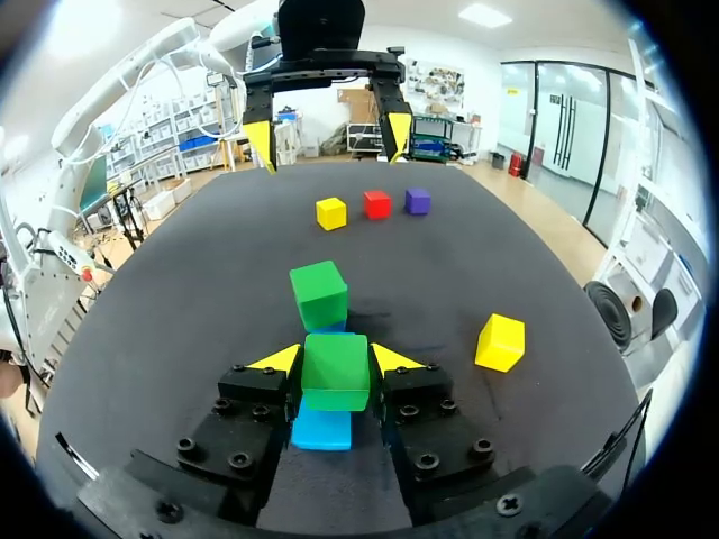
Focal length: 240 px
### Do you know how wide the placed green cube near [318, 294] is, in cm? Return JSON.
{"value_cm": 3.0}

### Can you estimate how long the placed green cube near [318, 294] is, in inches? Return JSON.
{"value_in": 1.7}

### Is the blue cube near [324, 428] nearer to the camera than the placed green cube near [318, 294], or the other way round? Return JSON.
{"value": "blue cube"}

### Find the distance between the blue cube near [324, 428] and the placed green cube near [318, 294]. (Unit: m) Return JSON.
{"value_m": 0.076}

